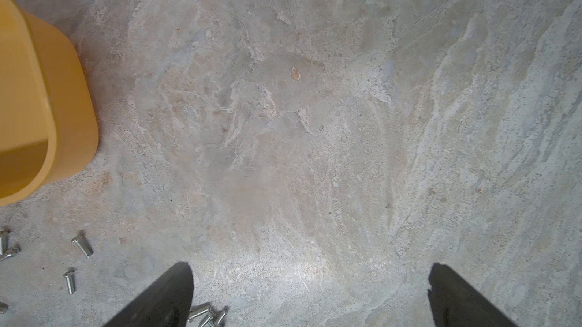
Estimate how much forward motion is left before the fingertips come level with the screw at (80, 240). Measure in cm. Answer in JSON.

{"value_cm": 11.9}

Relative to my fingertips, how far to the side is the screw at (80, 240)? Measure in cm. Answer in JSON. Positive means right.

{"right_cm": -24.1}

